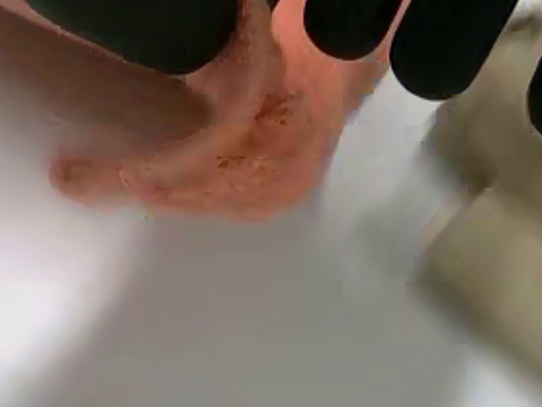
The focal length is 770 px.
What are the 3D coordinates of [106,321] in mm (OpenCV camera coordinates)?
(-40, 29, 200)

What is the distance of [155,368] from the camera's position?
19.5 cm

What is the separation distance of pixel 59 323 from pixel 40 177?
0.049 metres

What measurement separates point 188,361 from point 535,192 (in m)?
0.119

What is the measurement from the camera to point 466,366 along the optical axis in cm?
22.7

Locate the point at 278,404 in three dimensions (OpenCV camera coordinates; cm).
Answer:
(0.2, 4.9, 19.9)

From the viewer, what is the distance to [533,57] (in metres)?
0.237

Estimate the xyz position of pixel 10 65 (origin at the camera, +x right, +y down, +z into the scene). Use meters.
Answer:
(-0.083, -0.045, 0.252)

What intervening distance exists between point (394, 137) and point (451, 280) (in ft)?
0.265

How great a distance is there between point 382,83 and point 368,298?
118 mm

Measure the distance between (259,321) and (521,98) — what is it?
0.345 feet

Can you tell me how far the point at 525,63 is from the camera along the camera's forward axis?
236mm

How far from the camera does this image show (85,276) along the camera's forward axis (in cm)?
20.7

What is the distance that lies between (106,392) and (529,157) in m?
0.141

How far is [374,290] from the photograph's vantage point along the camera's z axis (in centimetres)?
23.6

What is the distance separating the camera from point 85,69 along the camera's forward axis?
10.31 inches

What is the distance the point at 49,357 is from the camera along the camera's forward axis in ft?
0.620

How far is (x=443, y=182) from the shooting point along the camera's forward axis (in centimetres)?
28.3
